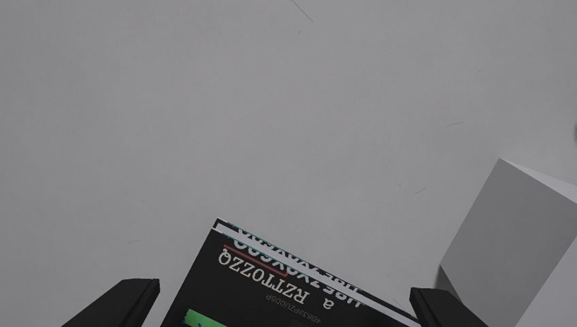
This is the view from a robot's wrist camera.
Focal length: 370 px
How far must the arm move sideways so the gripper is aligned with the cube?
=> My estimate is 7.7 cm to the right.
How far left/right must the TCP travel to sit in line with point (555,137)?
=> Close to 10.7 cm to the right.
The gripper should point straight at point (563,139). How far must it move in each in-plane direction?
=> You'd go 11.0 cm to the right and 3.3 cm up.
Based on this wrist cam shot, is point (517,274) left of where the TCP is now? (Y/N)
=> N
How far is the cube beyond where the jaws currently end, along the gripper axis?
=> About 1.5 cm, forward only.
